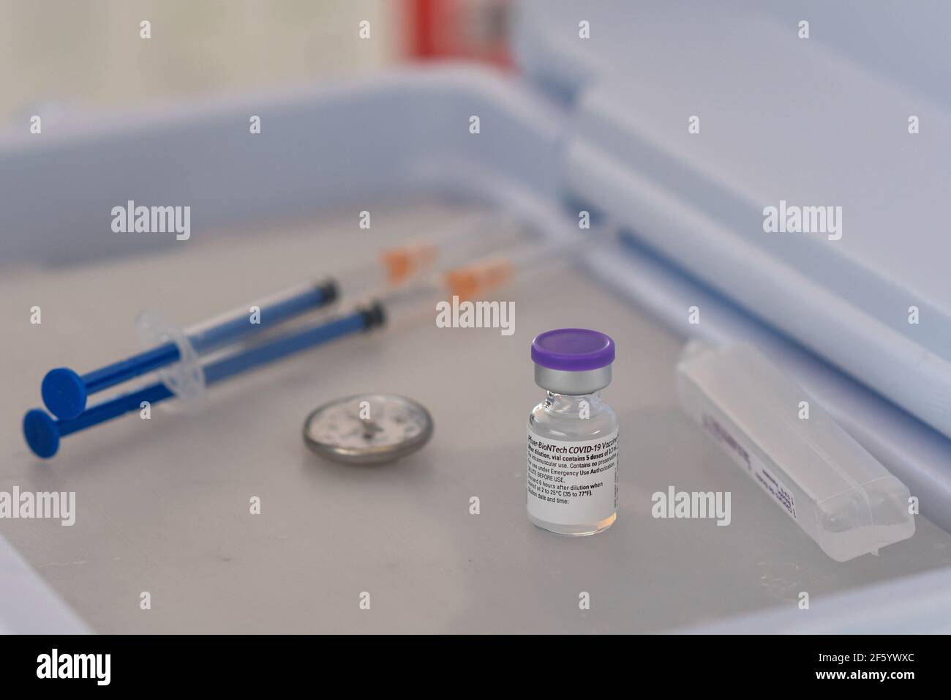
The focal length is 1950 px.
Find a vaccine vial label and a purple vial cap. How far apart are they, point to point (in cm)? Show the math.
Vaccine vial label: pixel (571, 479), depth ≈ 34.4 cm
Purple vial cap: pixel (573, 350), depth ≈ 34.2 cm
Difference across the image ≈ 2.3 cm
Depth difference = 34.4 - 34.2 = 0.2 cm
Distance = sqrt(difference across the image^2 + depth difference^2) = sqrt(2.3^2 + 0.2^2) = 2.3 cm
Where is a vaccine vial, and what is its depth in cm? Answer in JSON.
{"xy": [571, 436], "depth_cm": 34.4}
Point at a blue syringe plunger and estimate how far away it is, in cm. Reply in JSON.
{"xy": [178, 348], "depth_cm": 39.0}
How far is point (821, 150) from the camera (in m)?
0.412
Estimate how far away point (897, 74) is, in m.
0.420
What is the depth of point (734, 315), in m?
0.428
